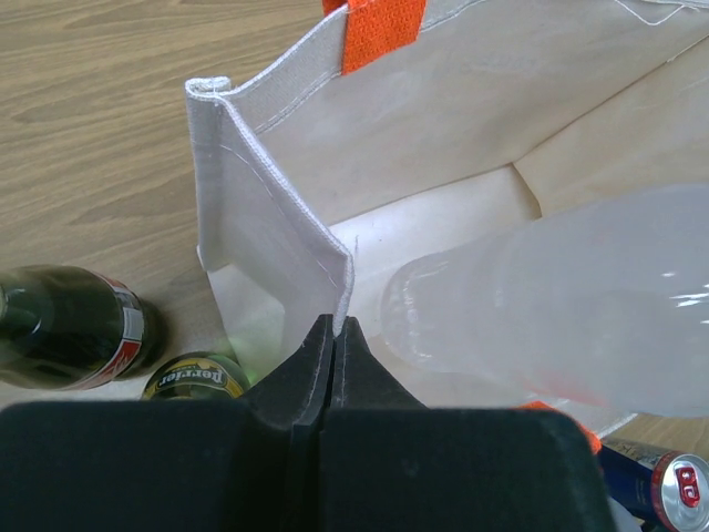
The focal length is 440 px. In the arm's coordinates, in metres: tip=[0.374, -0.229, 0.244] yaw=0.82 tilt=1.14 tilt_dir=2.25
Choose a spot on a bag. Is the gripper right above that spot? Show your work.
Bag: at (422, 126)
Spot straight below the gripper: (273, 357)
Error right in the image ≈ 0.076 m
Error up in the image ≈ 0.140 m
Image right, in the arm's axes = (cos(yaw), sin(yaw)) = (cos(0.82), sin(0.82)) = (0.682, 0.731)
Image up, in the arm's axes = (-sin(yaw), cos(yaw)) = (-0.731, 0.682)
Move = error right × image right + error up × image up = 0.076 × (0.682, 0.731) + 0.140 × (-0.731, 0.682) = (-0.051, 0.151) m
New position = tip + move = (0.374, -0.229) + (-0.051, 0.151) = (0.323, -0.078) m
Length of the move = √((-0.051)² + 0.151²) = 0.159 m
Lined up (within 0.02 m)? 0.159 ≥ 0.02, so no
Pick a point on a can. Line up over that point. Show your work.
Can: at (658, 482)
Spot straight below the gripper: (273, 357)
Error right in the image ≈ 0.246 m
Error up in the image ≈ -0.088 m
Image right, in the arm's axes = (cos(yaw), sin(yaw)) = (cos(0.82), sin(0.82)) = (0.682, 0.731)
Image up, in the arm's axes = (-sin(yaw), cos(yaw)) = (-0.731, 0.682)
Move = error right × image right + error up × image up = 0.246 × (0.682, 0.731) + (-0.088) × (-0.731, 0.682) = (0.232, 0.120) m
New position = tip + move = (0.374, -0.229) + (0.232, 0.120) = (0.606, -0.109) m
Length of the move = √(0.232² + 0.120²) = 0.261 m
Lined up before the move (within 0.02 m)? 0.261 ≥ 0.02, so no
